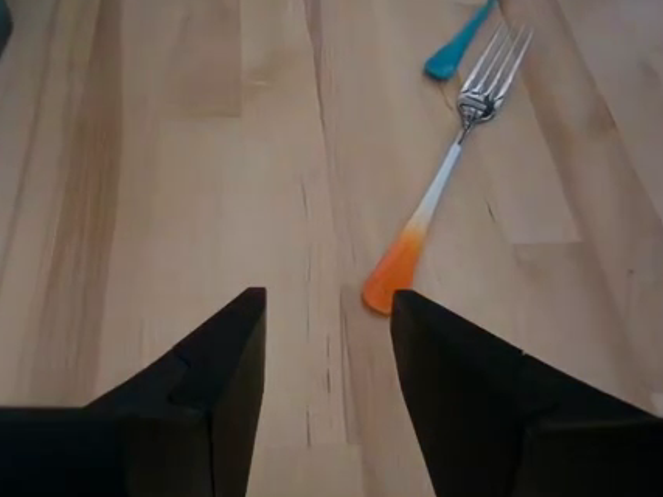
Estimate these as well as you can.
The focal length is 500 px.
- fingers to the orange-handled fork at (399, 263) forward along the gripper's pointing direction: 5.3 inches
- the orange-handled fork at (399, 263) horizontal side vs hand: Right
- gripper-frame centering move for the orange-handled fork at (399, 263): Right by 1.7 inches / down by 1.8 inches
